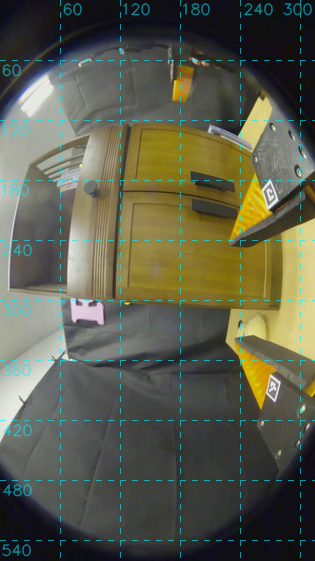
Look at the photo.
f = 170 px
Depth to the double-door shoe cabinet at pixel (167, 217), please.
39.0 cm
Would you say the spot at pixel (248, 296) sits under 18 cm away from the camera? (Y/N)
N
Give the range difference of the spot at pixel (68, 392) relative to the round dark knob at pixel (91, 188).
43.9 cm
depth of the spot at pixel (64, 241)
63.3 cm
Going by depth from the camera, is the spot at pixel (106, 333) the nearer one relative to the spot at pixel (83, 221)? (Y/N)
N
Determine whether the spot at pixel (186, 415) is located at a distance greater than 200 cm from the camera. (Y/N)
N
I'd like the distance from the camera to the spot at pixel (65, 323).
111.9 cm
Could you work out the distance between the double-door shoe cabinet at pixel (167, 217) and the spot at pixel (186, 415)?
99.6 cm
